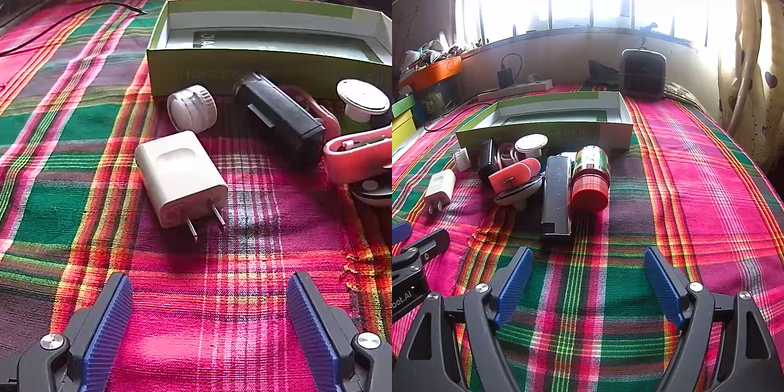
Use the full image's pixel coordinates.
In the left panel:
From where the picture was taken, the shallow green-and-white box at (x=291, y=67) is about nineteen centimetres away.
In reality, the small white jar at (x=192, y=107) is three centimetres wide.
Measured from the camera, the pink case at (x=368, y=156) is fourteen centimetres away.
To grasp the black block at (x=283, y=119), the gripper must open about three centimetres.
